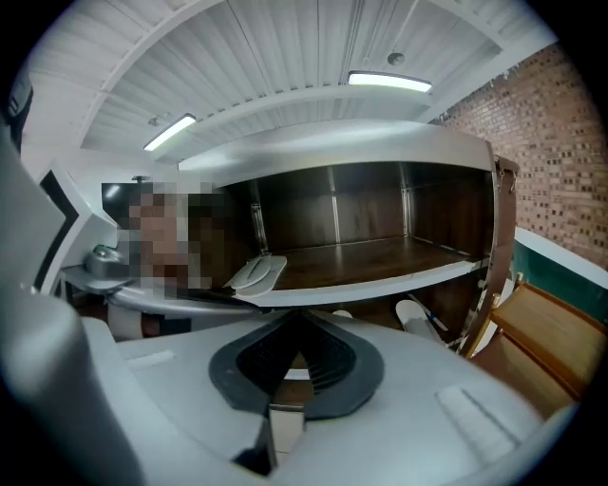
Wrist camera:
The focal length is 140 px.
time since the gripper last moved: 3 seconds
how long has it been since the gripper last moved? it's been 3 seconds since the gripper last moved.
is the spot at x=298, y=286 behind the spot at x=378, y=305 depth-wise
True or false? false
depth from camera for the slipper at x=256, y=272
Reply in plain English. Roughly 35.7 centimetres from the viewpoint.
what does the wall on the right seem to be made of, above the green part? it seems to be made of brick.
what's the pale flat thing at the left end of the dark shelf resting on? it's resting on the dark brown shelf, near its front edge.
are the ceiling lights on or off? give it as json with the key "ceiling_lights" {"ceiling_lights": "on"}
